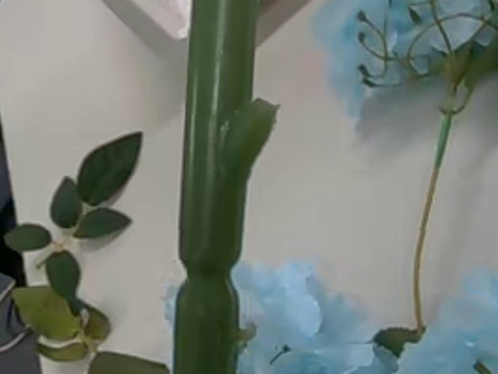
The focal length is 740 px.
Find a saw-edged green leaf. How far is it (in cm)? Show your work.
Location: (103, 171)
Edges: (78, 190), (139, 149)
Apparent size = sqrt((139 - 78)^2 + (190 - 149)^2) = 73 px
Actual size: about 6.4 cm
Distance from the camera = focal length * actual size / apparent size = 740 * 6.4 / 73 = 64.9 cm
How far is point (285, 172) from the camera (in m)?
0.504
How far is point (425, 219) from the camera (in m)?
0.412
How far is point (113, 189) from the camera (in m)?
0.618
